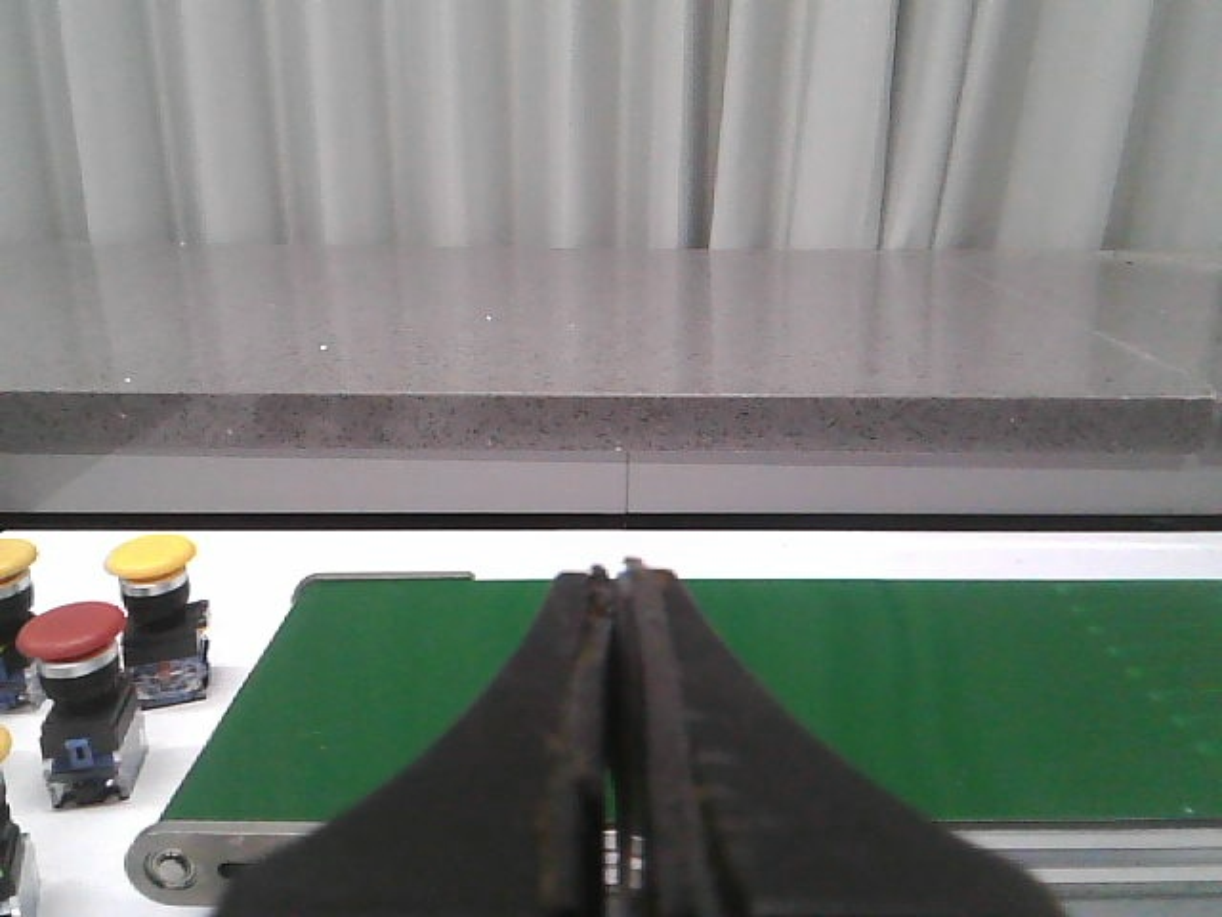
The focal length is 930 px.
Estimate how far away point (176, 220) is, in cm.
105.6
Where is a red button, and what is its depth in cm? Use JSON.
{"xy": [73, 631], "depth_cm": 36.9}
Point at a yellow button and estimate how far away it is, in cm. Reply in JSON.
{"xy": [149, 558], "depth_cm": 42.6}
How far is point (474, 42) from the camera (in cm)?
97.7
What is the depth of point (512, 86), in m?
0.995
